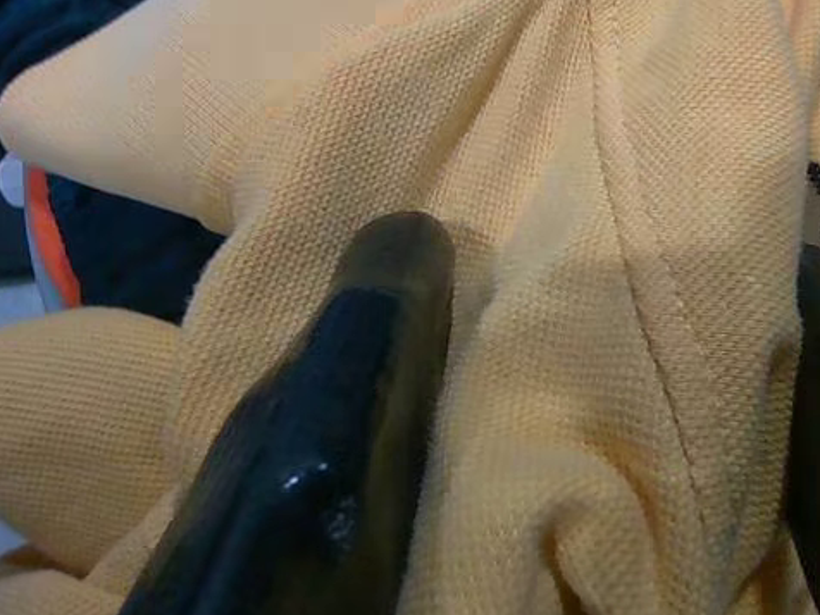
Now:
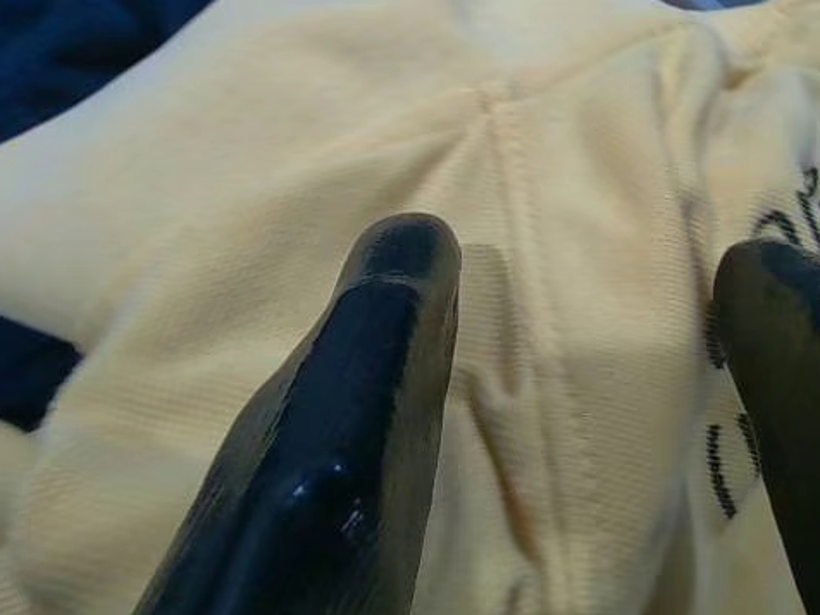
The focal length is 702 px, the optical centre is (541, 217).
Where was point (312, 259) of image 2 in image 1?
[439, 68]
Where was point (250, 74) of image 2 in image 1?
out of view
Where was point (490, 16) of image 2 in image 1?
out of view
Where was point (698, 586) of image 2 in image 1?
out of view
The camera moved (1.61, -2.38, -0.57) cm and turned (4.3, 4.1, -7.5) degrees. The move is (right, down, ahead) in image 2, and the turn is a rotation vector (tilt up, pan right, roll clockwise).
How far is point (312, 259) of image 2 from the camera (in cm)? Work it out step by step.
Same point in image 1: (439, 68)
Lens distortion: small
Without the rotation = (439, 68) rotated by (-4.3, -4.1, 7.5) degrees = (406, 105)
Shift in y = 105 − 259 = -154 px
Pixels from centre = 105 − 217 = -112 px
Depth = (focal length × move down − pixels from centre × move ahead) / shift = (702 × (-2.38) − (-112) × (-0.57)) / (-154) = (-1670.76 − 63.84) / (-154) = -1734.6 / (-154) = 11.3 cm
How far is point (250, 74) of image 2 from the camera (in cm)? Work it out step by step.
Same point in image 1: out of view, so can't triangulate
Estimated depth ≈ 13.8 cm
